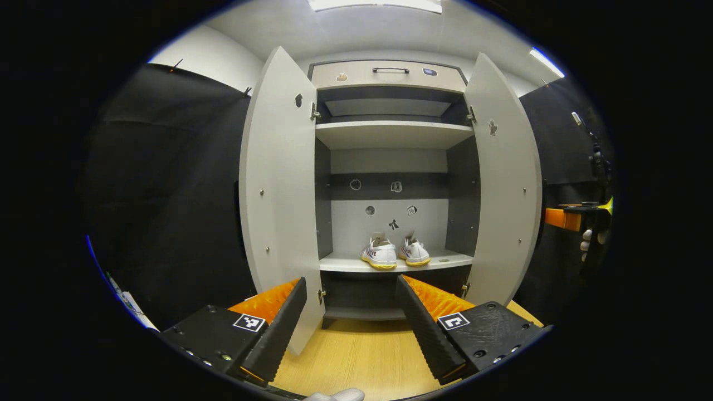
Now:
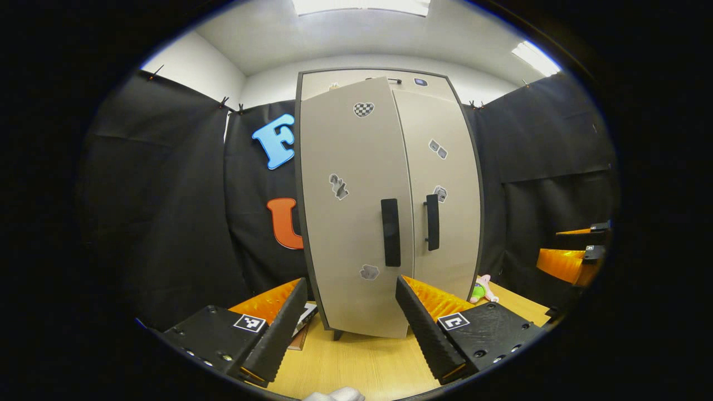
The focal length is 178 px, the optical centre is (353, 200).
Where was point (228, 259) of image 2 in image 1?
[238, 240]
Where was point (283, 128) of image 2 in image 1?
hidden
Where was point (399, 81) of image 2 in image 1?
[406, 71]
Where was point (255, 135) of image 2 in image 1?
hidden
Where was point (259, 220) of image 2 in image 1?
hidden
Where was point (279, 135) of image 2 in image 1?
hidden
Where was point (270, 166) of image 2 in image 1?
hidden
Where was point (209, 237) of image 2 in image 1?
[223, 217]
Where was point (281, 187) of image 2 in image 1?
hidden
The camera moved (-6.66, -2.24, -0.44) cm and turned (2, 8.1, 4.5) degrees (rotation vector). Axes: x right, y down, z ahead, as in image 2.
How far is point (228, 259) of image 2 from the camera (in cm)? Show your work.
Same point in image 1: (238, 240)
Lens distortion: too large to triangulate
Estimated depth ≈ 72.2 cm
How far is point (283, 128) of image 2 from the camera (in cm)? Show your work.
Same point in image 1: hidden, so can't triangulate
Estimated depth ≈ 89.0 cm
